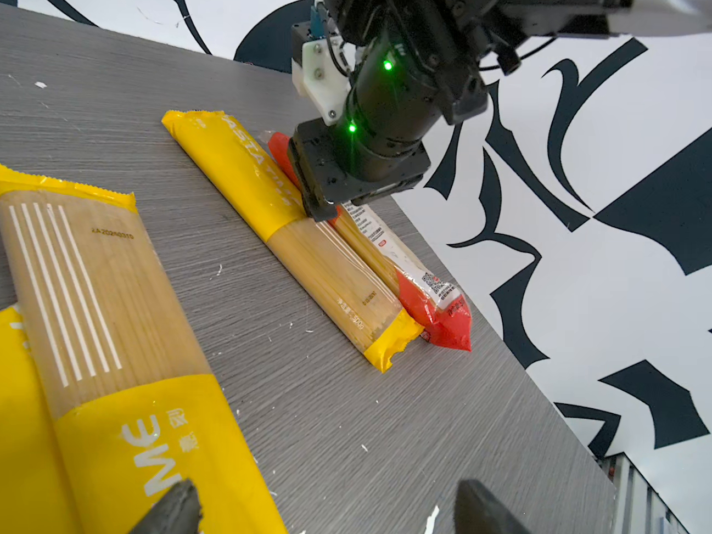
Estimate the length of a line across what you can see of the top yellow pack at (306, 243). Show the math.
True size ≈ 29.6 cm
Endpoints: (189, 112), (401, 350)
Size in pixels = √((401 - 189)² + (350 - 112)²) = 319 px
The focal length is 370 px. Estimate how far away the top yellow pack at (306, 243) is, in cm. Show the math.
Distance from the camera = focal length · true size / size in pixels = 370 · 29.6 / 319 = 34.3 cm
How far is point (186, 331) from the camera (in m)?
0.227
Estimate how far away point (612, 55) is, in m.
0.411
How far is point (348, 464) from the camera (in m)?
0.269
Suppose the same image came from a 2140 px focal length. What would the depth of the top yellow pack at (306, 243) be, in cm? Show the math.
Distance from the camera = focal length · true size / size in pixels = 2140 · 29.6 / 319 = 198.6 cm
